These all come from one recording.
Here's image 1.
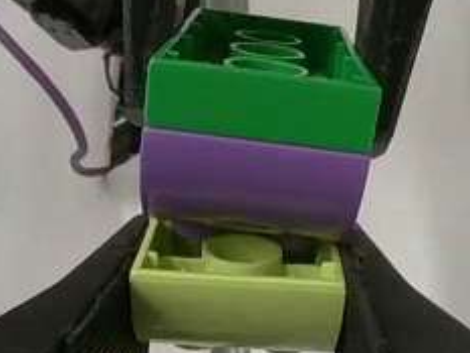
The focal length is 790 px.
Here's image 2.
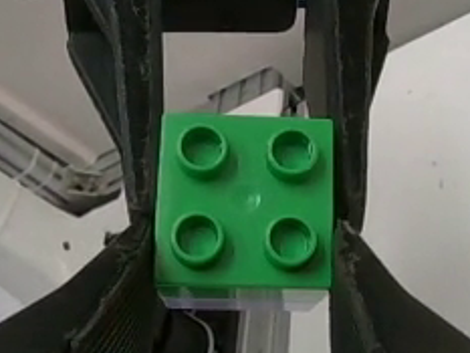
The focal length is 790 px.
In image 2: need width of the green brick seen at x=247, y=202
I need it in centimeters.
approx. 3.2 centimetres
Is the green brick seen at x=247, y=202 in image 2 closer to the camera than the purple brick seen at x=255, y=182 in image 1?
no
